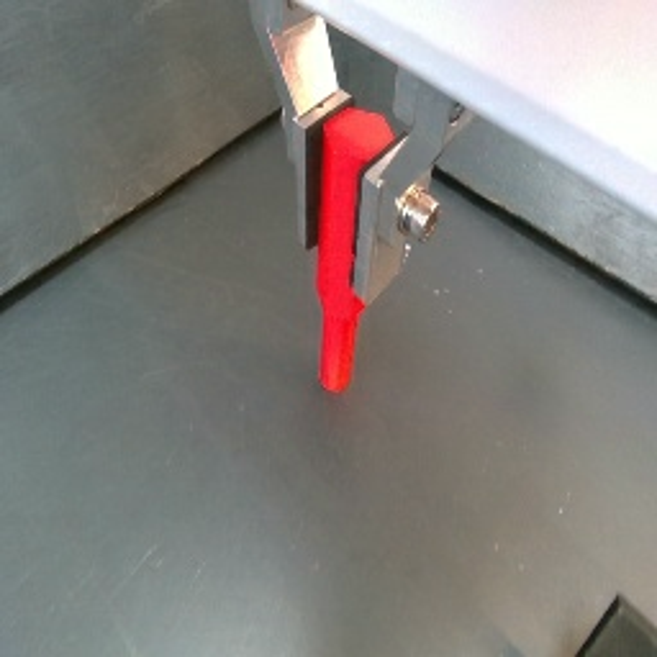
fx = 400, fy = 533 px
* **farther of the spot at (429, 206) and the spot at (147, 234):** The spot at (147, 234).
* **distance from camera to the spot at (573, 191):** 23.5 centimeters.
* **camera-to-spot at (268, 39) distance:** 11.8 centimeters.
